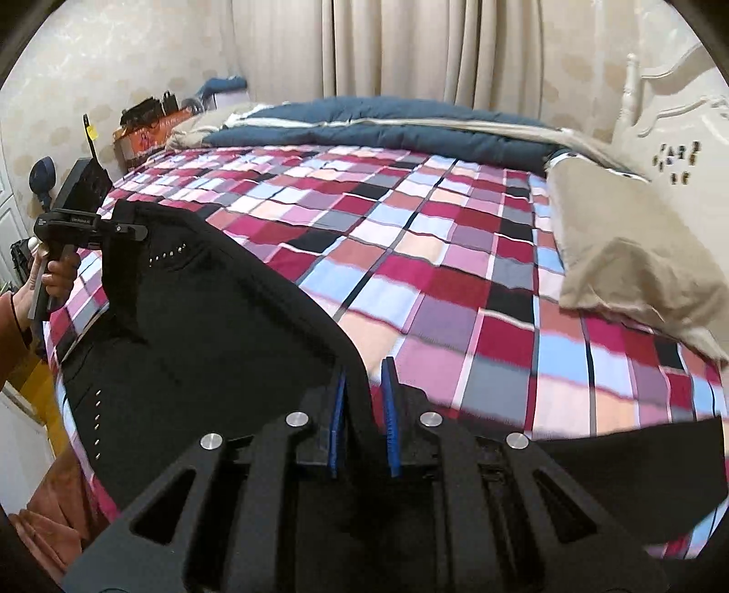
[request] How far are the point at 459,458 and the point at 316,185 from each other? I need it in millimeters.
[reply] 535 mm
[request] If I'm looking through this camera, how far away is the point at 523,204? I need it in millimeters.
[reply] 462 mm
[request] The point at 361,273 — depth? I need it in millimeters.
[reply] 325 mm
